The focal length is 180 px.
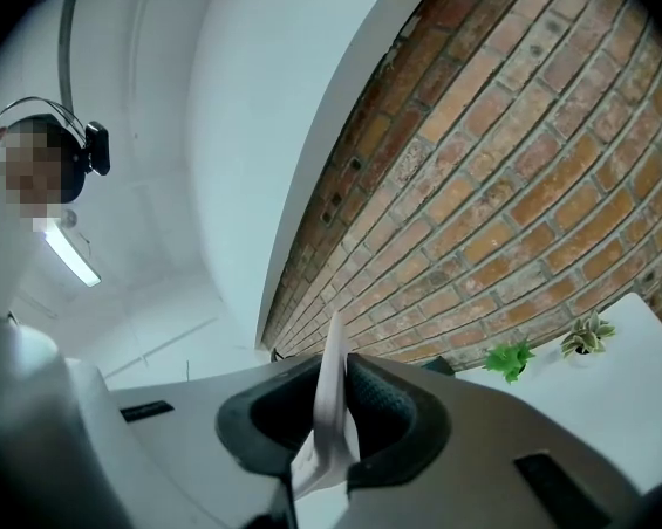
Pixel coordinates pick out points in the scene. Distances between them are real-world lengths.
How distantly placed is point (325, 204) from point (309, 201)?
7.7 centimetres

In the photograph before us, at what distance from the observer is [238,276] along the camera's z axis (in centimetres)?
117.2

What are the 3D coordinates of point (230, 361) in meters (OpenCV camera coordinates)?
(-1.516, 1.434, 2.259)

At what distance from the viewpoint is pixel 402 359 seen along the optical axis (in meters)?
0.57

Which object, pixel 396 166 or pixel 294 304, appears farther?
pixel 294 304

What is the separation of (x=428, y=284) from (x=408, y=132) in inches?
14.49

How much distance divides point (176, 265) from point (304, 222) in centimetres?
317.3

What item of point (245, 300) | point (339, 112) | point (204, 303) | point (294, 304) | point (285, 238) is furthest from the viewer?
point (204, 303)

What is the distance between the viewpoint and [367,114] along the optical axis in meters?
0.35

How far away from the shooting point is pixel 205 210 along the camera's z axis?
1272mm

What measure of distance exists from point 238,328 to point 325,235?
2.63 meters

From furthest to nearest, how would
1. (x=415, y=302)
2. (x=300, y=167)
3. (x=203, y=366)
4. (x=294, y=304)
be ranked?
(x=203, y=366)
(x=294, y=304)
(x=415, y=302)
(x=300, y=167)

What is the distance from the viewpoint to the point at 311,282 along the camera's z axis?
0.81 meters

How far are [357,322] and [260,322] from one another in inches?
40.67

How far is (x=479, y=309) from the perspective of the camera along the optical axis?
0.34 meters

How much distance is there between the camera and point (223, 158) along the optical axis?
2.231 ft

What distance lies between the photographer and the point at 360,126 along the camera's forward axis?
0.38 metres

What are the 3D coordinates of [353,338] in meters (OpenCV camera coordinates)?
(0.097, 0.330, 0.742)

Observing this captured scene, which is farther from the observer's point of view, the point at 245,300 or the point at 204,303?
the point at 204,303

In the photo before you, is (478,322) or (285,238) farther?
(285,238)

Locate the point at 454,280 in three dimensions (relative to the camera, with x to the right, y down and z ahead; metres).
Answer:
(0.291, 0.037, 0.365)

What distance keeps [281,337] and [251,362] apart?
136.1cm

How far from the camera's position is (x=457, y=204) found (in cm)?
30.7
